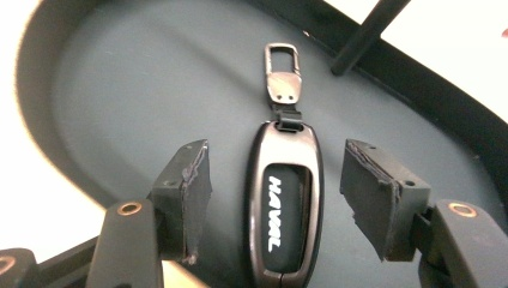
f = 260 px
Could you tell me whether the silver clip would fit into a gap 3.3 cm wide?
=> yes
What's nearer the camera in this picture, the silver clip or the dark metal car key fob? Reply in plain English.
=> The dark metal car key fob is closest.
